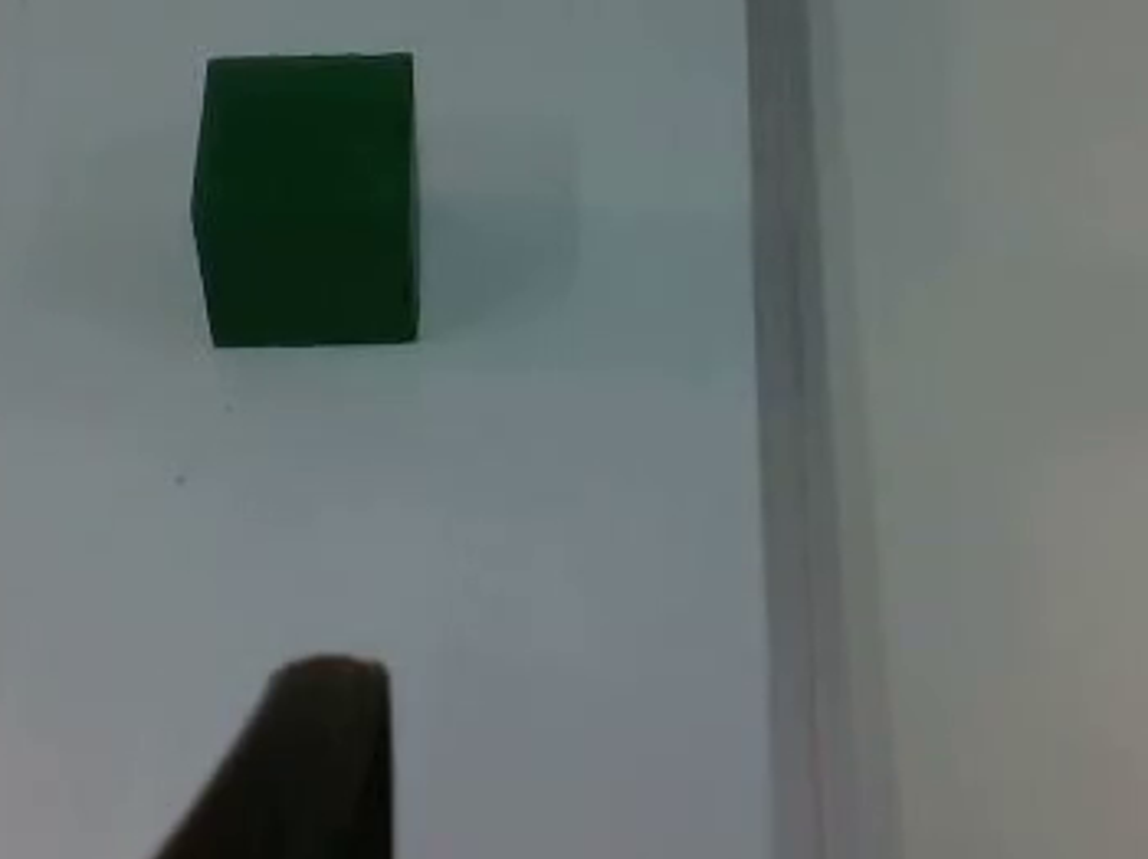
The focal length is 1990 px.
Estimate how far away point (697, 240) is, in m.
0.489
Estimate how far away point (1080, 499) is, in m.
0.438
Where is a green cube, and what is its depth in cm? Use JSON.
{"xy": [306, 201], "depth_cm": 43.5}
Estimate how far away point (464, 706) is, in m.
0.407
